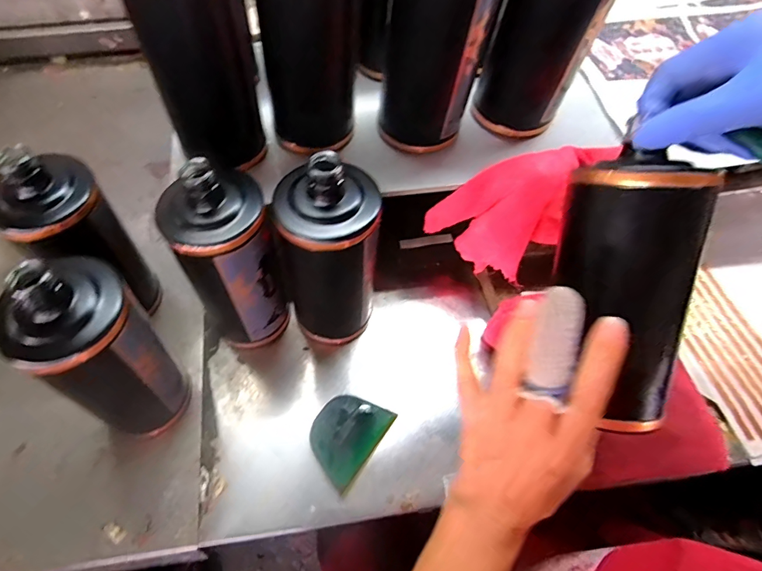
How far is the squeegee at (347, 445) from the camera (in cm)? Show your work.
Edges: (395, 413), (339, 496)
Physical size ≈ 8.9 cm
Size in pixels = √((395 − 339)² + (496 − 413)²) = 100 px
Focal length ≈ 430 px
Depth = focal length × physical size ÷ size in pixels = 430 × 8.9 ÷ 100 = 38.3 cm
